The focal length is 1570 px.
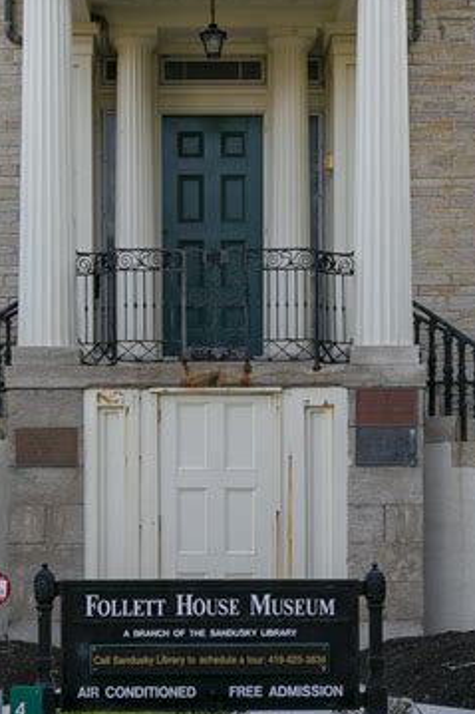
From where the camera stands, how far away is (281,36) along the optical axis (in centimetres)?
1358

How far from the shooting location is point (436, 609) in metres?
11.7

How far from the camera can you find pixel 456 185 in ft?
44.9

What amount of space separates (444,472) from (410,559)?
73 centimetres

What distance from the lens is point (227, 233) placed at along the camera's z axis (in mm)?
14145

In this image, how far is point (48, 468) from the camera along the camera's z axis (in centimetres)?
1130

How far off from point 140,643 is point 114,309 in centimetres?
563

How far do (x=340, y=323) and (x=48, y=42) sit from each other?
3.75 m

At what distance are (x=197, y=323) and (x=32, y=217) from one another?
2.90 metres

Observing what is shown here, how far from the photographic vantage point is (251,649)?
291 inches

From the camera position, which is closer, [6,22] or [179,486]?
[179,486]

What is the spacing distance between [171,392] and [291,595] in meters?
4.00

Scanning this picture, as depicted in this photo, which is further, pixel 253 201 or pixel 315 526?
pixel 253 201

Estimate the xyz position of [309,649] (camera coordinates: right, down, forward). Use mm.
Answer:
(333, 1358, 7443)

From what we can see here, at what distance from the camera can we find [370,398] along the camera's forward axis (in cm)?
1133

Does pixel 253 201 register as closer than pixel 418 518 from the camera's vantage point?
No

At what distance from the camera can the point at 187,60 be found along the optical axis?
14.1 m

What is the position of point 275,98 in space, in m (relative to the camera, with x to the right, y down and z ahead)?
(0.33, -2.27, 13.72)

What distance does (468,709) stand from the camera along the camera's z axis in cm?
943

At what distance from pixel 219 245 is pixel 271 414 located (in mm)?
3090

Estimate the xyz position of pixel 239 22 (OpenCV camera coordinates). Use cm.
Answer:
(2, -291, 1356)
